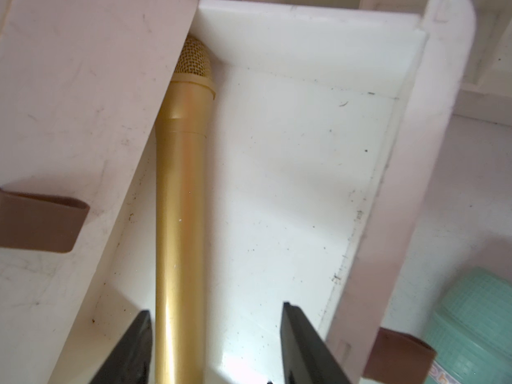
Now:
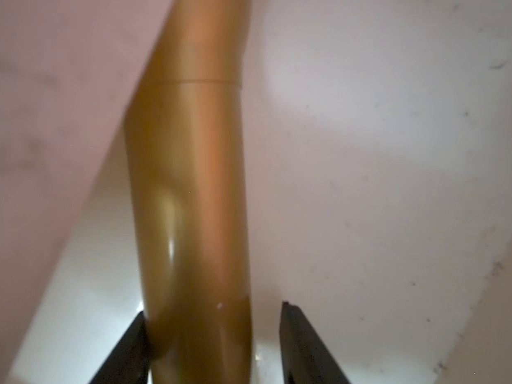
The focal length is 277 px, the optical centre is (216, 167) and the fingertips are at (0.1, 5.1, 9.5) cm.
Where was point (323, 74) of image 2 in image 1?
[257, 121]
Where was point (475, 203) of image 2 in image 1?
[342, 177]
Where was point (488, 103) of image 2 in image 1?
[341, 123]
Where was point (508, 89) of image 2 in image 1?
[351, 115]
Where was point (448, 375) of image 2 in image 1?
[339, 282]
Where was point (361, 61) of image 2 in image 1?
[275, 112]
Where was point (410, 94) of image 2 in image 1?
[300, 125]
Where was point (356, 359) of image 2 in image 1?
[286, 275]
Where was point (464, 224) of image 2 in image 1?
[337, 190]
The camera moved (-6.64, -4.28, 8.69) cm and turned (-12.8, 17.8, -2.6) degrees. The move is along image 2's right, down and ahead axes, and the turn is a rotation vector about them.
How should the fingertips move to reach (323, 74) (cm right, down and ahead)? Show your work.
Match in image 1: (257, 121)
Lens distortion: small
Without the rotation = (257, 121) rotated by (12.8, -17.8, 2.6) degrees = (173, 53)
Shift in x = 173 − 323 = -150 px
Pixels from centre = 173 − 216 = -43 px
Depth = (focal length × move right − pixels from centre × move ahead) ÷ shift = (277 × (-6.64) − (-43) × 8.69) ÷ (-150) = (-1839.28 − (-373.67)) ÷ (-150) = -1465.61 ÷ (-150) = 9.8 cm
Right of the camera ≈ 3.8 cm
Down from the camera ≈ -3.1 cm
Offset = (right, down, depth) − fingertips = (3.8, -3.1, 9.8) − (0.1, 5.1, 9.5) = (3.7, -8.2, 0.3) cm
If I closed now, would that point be between the fingertips? no
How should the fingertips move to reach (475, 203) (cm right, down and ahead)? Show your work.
Match in image 1: (342, 177)
Lens distortion: small
Without the rotation = (342, 177) rotated by (12.8, -17.8, 2.6) degrees = (250, 119)
Shift in x = 250 − 475 = -225 px
Pixels from centre = 250 − 216 = 34 px
Depth = (focal length × move right − pixels from centre × move ahead) ÷ shift = (277 × (-6.64) − 34 × 8.69) ÷ (-225) = (-1839.28 − 295.46) ÷ (-225) = -2134.74 ÷ (-225) = 9.5 cm
Right of the camera ≈ 9.0 cm
Down from the camera ≈ 1.1 cm
Offset = (right, down, depth) − fingertips = (9.0, 1.1, 9.5) − (0.1, 5.1, 9.5) = (8.9, -4.0, 0.0) cm
If I closed now, would that point be between the fingertips? no
